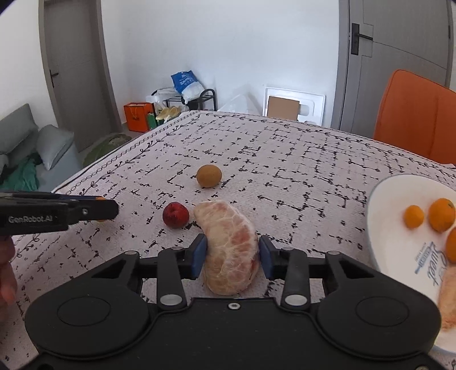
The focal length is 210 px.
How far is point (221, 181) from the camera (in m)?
0.25
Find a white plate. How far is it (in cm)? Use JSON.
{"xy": [390, 228], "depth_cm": 16.2}
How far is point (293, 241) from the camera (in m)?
0.18
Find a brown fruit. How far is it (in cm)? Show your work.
Position in the image: (209, 176)
Edges: (195, 176), (221, 176)
Span in pixels = 221 - 195 = 26 px
Actual span ≈ 2.9 cm
Depth = focal length * actual span / span in pixels = 210 * 2.9 / 26 = 23.4 cm
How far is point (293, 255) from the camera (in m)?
0.09
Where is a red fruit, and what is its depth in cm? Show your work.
Position in the image: (176, 215)
Edges: (175, 201), (175, 228)
Span in pixels = 228 - 201 = 27 px
Actual span ≈ 2.5 cm
Depth = focal length * actual span / span in pixels = 210 * 2.5 / 27 = 19.4 cm
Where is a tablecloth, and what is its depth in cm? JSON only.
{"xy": [299, 159], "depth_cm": 27.6}
